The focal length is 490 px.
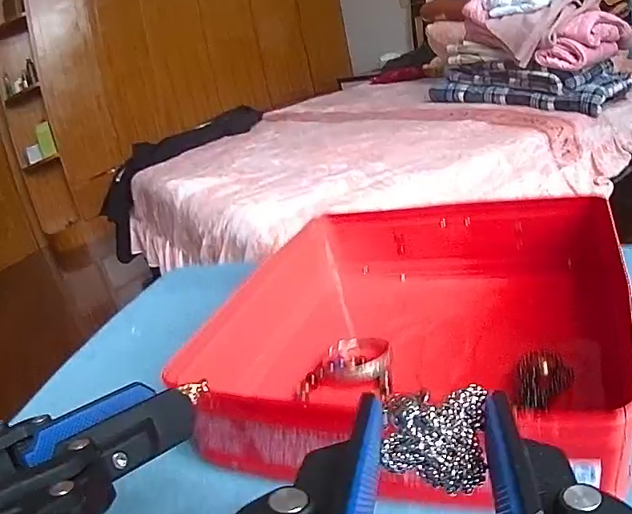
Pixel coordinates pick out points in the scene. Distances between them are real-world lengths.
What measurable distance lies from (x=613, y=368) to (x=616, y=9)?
1761 millimetres

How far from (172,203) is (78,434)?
120.4 cm

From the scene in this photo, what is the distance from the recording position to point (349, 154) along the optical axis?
3.646ft

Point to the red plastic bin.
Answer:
(617, 311)

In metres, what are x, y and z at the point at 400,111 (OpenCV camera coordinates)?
(0.257, -0.467, 1.512)

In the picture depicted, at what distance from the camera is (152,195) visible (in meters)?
1.492

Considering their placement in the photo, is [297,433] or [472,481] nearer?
[472,481]

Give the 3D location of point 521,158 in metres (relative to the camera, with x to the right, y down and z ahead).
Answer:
(0.435, -0.218, 0.981)

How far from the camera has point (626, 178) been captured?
1193 millimetres

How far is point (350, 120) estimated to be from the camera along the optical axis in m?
1.554

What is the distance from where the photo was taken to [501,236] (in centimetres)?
36.8

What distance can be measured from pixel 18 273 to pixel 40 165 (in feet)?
2.557

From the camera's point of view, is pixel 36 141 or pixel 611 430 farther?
pixel 36 141

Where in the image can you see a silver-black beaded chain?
(437, 439)

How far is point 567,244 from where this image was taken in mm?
345

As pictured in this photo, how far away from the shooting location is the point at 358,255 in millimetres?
435

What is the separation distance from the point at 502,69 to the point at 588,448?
134.0 cm

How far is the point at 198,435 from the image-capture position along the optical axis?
27.2cm

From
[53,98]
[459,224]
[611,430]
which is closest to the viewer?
[611,430]
